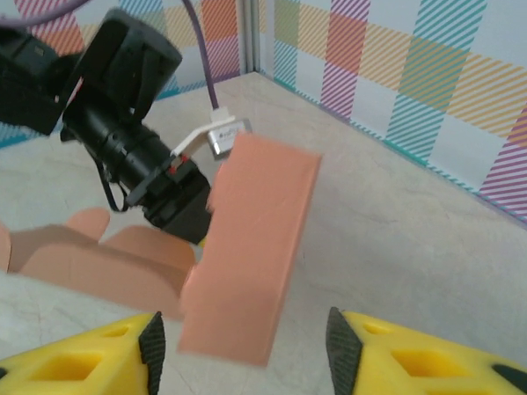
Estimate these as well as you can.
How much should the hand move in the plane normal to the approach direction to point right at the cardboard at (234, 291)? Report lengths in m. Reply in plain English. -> In gripper coordinates, pointing the fingers straight at the cardboard at (234, 291) calls for a shift of 0.005 m to the left and 0.025 m down.
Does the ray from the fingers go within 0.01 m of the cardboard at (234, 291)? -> nope
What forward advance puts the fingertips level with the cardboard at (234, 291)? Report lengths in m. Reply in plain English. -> In the gripper's forward direction, the gap from the tips to the cardboard at (234, 291) measures 0.045 m.
